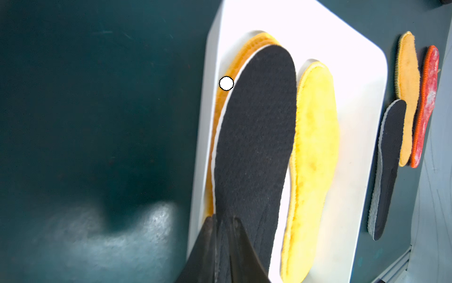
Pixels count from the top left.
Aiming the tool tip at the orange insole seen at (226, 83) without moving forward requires 0.0 in right and 2.8 in up.
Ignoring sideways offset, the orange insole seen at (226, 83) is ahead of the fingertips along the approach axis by 1.9 in.
